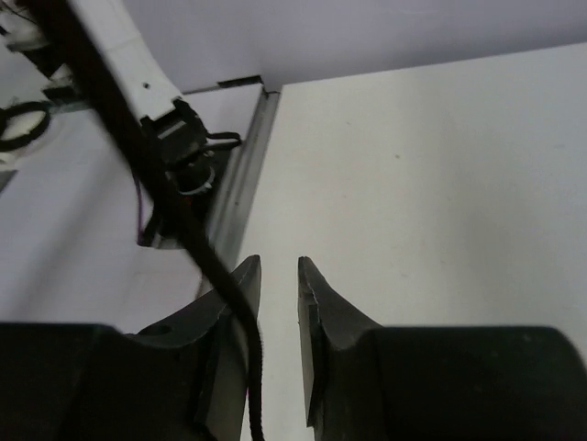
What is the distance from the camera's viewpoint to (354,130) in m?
0.585

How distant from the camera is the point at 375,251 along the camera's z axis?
16.77 inches

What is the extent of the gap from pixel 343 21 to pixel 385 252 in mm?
464

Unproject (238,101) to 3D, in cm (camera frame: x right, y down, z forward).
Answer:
(-11.3, -25.1, 72.3)

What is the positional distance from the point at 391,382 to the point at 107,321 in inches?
19.02

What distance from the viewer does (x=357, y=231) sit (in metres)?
0.452

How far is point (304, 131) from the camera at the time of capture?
2.013ft

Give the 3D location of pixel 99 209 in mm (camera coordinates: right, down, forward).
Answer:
(-325, -28, 596)

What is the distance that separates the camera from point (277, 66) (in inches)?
28.84

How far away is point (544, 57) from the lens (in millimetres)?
607

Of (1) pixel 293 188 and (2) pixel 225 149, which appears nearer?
(1) pixel 293 188

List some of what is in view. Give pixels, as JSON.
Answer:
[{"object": "thin black cord", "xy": [183, 230]}]

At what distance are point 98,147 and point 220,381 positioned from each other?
2.550ft

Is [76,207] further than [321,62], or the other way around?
[321,62]

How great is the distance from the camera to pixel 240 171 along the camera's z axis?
1.948ft

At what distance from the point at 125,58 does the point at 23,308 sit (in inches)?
14.26

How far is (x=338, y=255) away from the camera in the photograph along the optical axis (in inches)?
17.02

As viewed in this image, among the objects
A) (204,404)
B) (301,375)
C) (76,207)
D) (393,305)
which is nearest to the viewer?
(204,404)
